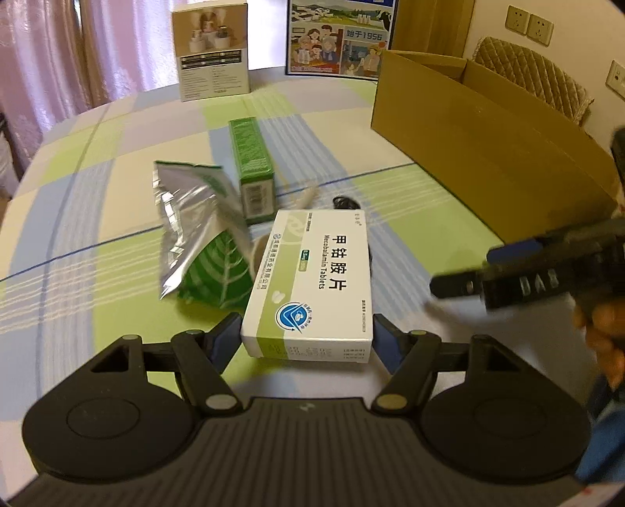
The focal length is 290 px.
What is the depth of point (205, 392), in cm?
6.3
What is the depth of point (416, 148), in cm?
34.7
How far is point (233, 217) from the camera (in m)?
0.243
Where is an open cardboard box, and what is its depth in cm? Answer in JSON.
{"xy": [488, 155], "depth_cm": 25.3}
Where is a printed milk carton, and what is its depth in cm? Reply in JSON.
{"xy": [340, 35], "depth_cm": 48.6}
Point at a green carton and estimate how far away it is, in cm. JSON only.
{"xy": [252, 155], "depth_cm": 25.3}
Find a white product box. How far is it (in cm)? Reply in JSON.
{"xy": [213, 51], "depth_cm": 40.0}
